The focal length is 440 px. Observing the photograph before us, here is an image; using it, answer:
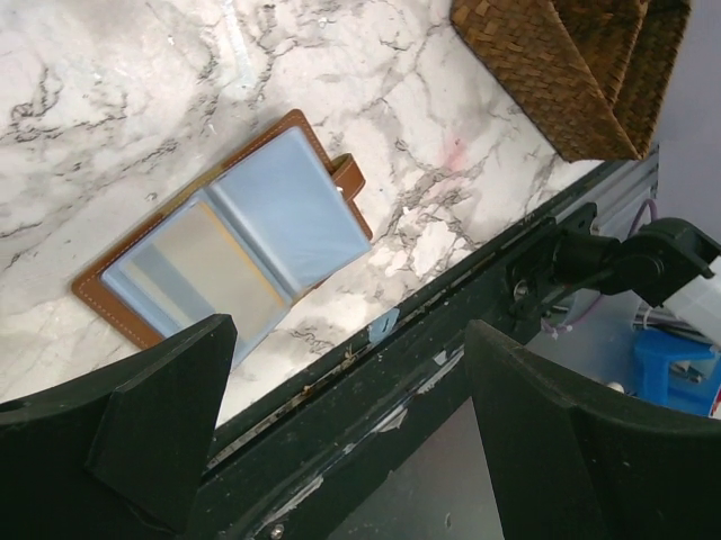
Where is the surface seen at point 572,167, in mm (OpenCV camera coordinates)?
(250, -130, 524)

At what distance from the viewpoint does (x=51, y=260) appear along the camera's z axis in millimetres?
209

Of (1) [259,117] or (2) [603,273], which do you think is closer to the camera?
(1) [259,117]

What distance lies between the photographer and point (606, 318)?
677 millimetres

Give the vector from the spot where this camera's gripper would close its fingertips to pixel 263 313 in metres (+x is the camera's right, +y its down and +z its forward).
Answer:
(-0.056, 0.005, 0.126)

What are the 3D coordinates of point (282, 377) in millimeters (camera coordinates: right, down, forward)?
(-57, 72, 310)

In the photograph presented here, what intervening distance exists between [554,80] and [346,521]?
0.417 metres

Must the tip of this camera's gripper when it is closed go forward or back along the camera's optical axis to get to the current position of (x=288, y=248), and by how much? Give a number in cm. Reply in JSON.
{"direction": "forward", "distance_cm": 12.7}

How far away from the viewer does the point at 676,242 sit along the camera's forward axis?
15.77 inches

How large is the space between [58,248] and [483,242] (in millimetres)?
350

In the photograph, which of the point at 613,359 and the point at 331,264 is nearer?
the point at 331,264

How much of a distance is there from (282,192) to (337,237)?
0.046 metres

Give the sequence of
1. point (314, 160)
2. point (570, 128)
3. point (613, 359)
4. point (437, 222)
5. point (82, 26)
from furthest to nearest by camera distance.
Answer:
point (613, 359) → point (570, 128) → point (437, 222) → point (314, 160) → point (82, 26)

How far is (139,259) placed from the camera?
0.732 feet

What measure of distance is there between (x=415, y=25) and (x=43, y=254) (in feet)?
0.938

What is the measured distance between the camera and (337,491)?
36.5 centimetres

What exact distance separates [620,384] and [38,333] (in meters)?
0.854

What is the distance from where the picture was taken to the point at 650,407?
3.05 inches

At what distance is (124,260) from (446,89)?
0.907 feet

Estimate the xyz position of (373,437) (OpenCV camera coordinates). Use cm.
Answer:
(0.9, 14.0, 38.1)

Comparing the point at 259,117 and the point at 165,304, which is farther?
the point at 259,117

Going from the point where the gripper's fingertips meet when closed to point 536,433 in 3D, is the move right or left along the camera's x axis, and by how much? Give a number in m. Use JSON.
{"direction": "right", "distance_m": 0.041}

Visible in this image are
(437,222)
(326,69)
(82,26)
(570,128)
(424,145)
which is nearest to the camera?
(82,26)

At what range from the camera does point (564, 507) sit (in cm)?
7.4

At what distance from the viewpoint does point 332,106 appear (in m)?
0.294

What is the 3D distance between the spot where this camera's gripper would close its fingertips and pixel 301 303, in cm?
16.4

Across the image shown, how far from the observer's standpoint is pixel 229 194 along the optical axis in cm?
24.8
